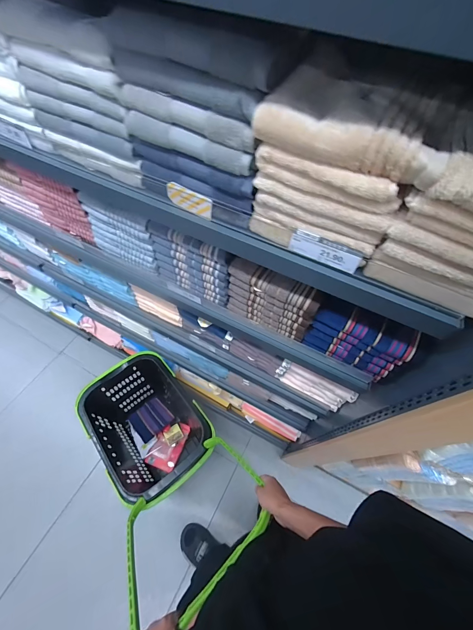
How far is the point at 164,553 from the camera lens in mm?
1145

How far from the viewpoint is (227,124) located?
0.328 m

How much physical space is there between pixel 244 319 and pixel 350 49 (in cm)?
48.9

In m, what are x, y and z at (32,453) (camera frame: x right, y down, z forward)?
(-1.248, 0.846, 1.653)

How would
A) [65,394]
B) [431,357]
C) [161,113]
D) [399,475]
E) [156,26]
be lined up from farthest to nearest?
[65,394] → [399,475] → [431,357] → [161,113] → [156,26]

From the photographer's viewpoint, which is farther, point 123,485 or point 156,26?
point 123,485

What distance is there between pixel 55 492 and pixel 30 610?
678mm

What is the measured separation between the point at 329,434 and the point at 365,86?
1.033 metres

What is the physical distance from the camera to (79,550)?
1240 millimetres

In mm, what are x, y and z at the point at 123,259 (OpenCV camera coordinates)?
(-299, -147, 714)

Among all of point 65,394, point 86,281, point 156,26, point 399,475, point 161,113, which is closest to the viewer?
point 156,26

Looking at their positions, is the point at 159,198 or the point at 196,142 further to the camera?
the point at 159,198

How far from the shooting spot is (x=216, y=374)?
1142 millimetres

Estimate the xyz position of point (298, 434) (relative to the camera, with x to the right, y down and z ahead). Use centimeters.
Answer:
(26.3, 51.1, 115.1)

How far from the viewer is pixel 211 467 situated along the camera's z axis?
1.293 meters

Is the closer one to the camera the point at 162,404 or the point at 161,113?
the point at 161,113

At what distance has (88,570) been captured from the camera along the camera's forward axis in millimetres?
1216

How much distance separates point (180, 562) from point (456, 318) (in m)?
1.398

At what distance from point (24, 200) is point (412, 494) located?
1496 millimetres

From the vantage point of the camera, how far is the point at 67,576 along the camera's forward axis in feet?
3.869

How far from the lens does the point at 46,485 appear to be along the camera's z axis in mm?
1659

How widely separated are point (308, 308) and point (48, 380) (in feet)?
6.284

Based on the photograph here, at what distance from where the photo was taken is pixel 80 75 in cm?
37.3
